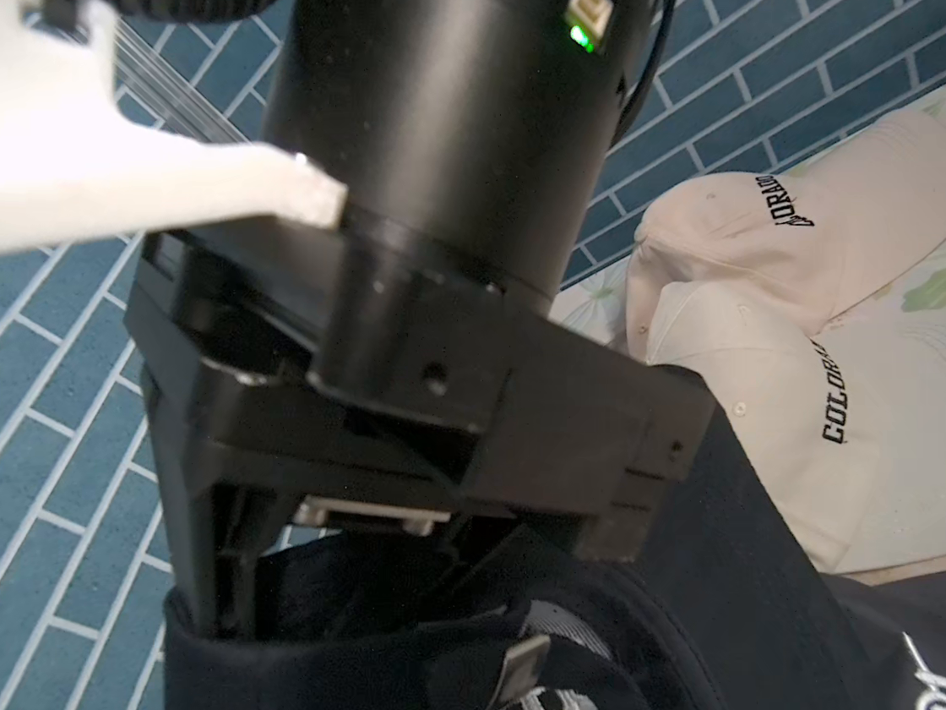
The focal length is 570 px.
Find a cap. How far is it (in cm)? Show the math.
Position in the image: (826, 232)
Edge pixels: (772, 176), (822, 327)
Size in the image = √((822 − 772)² + (327 − 176)²) = 159 px
Actual size ≈ 13.4 cm
Depth = focal length × actual size / size in the image = 570 × 13.4 / 159 = 48.0 cm
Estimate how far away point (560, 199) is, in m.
0.090
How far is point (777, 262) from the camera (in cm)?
45.3
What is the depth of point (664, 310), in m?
0.421
